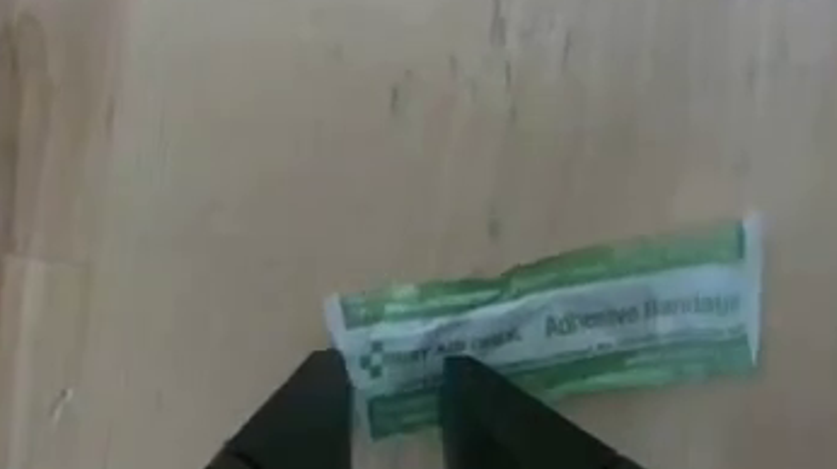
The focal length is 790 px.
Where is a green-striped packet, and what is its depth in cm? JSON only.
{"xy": [625, 315], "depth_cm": 8.8}
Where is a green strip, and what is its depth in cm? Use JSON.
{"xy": [598, 264], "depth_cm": 8.7}
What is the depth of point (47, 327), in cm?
9.0
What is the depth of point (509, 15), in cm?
8.6
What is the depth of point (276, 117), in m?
0.09
